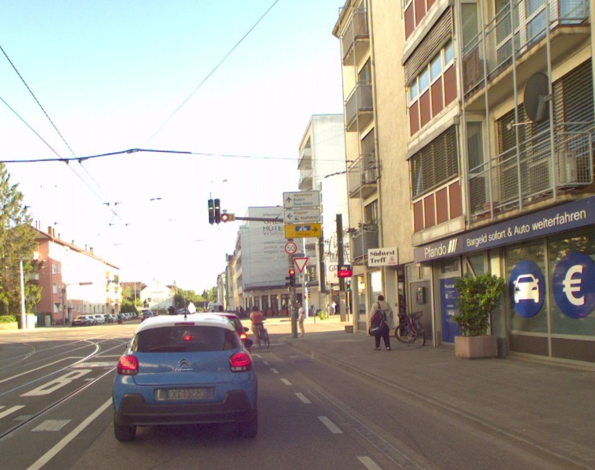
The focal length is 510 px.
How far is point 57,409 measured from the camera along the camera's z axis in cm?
726

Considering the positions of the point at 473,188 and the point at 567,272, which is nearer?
the point at 567,272

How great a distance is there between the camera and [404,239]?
17.7 meters

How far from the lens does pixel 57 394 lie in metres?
8.70

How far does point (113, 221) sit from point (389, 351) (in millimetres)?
12604

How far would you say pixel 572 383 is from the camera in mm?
8015

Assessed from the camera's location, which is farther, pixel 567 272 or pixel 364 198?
pixel 364 198

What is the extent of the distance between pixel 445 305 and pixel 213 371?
34.9 ft

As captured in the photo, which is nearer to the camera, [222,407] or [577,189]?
[222,407]

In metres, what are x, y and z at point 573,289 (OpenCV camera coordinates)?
(4.94, 1.05, 9.95)

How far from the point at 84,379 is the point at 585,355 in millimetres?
9952

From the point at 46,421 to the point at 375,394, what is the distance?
526 centimetres

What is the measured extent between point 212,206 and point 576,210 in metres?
16.5

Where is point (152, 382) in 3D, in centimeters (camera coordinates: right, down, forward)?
(-161, 160, 527)

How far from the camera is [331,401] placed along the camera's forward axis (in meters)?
8.14

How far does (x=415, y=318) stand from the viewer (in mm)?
15883

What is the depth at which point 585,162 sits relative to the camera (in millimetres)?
9999

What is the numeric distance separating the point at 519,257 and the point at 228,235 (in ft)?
45.7

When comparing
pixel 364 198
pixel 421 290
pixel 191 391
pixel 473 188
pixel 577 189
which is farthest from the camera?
pixel 364 198

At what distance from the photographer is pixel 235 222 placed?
23.6m

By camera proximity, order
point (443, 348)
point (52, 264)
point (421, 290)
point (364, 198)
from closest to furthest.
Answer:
point (443, 348) < point (421, 290) < point (364, 198) < point (52, 264)

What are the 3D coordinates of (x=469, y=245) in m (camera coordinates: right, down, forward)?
(3.89, 0.30, 12.51)

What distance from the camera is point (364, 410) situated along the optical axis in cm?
738
